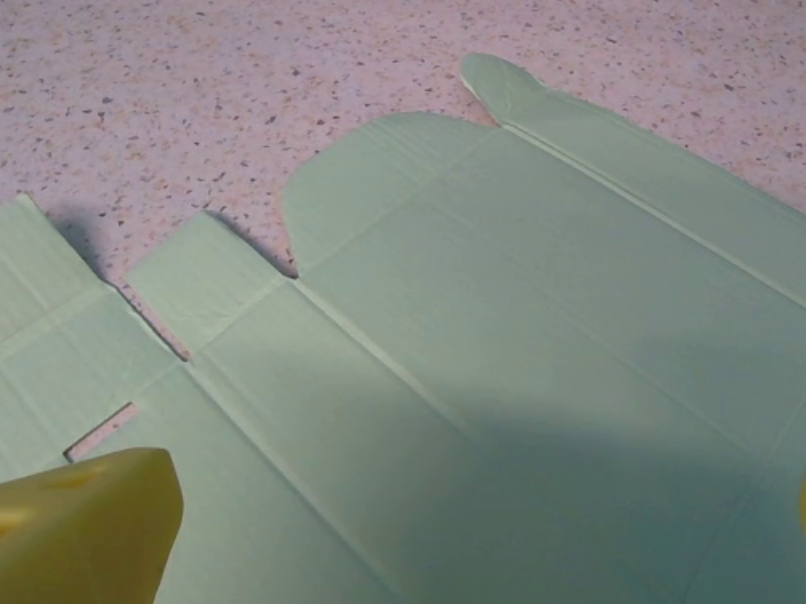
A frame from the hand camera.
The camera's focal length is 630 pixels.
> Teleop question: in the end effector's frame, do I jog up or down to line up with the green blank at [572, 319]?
Down
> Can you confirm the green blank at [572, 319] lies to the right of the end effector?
Yes
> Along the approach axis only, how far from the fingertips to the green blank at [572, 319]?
10.0 centimeters
